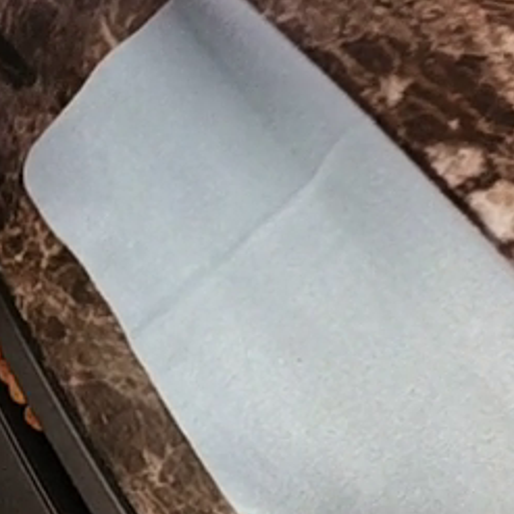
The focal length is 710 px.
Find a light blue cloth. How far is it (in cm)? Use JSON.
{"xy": [371, 383], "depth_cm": 12.8}
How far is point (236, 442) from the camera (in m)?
0.137
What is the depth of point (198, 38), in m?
0.156
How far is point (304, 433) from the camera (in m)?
0.132
